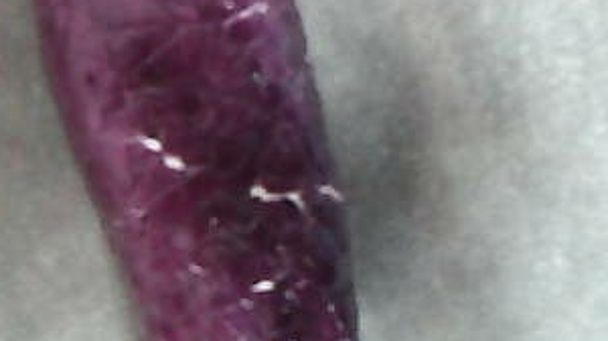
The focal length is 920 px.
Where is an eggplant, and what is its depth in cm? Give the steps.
Position in the image: (238, 325)
Edge pixels: (140, 328), (347, 271)
Size in the image = √((347 − 140)² + (328 − 271)²) = 215 px
Actual size ≈ 3.0 cm
Depth = focal length × actual size ÷ size in the image = 920 × 3.0 ÷ 215 = 12.8 cm
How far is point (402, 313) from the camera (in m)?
0.163
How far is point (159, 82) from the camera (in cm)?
11.8
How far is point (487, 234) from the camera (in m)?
0.164
